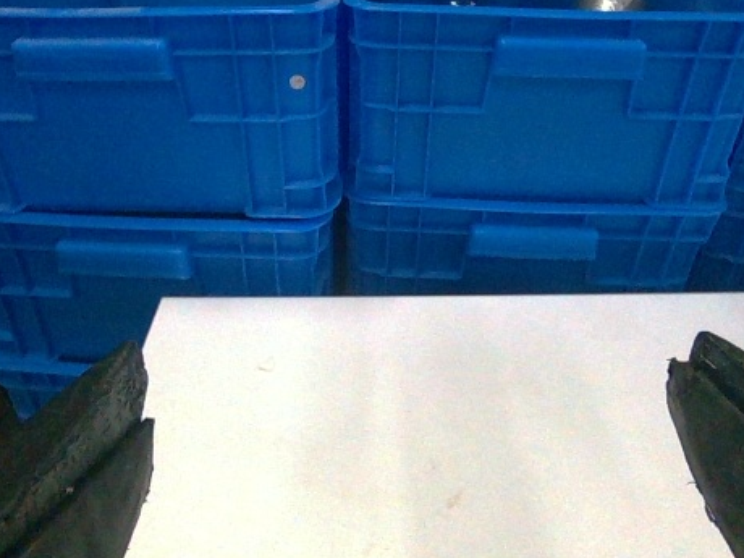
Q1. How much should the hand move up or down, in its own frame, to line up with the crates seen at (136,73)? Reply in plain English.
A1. The up/down move of the end effector in its own frame that lines it up with the crates seen at (136,73) is 7.4 centimetres down.

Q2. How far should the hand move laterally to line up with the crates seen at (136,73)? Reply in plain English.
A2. The left/right displacement of the crates seen at (136,73) relative to the tool tip is 15.0 centimetres to the left.

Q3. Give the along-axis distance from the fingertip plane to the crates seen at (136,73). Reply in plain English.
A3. The forward offset of the crates seen at (136,73) from the gripper's fingertips along the gripper's axis is 33.5 centimetres.

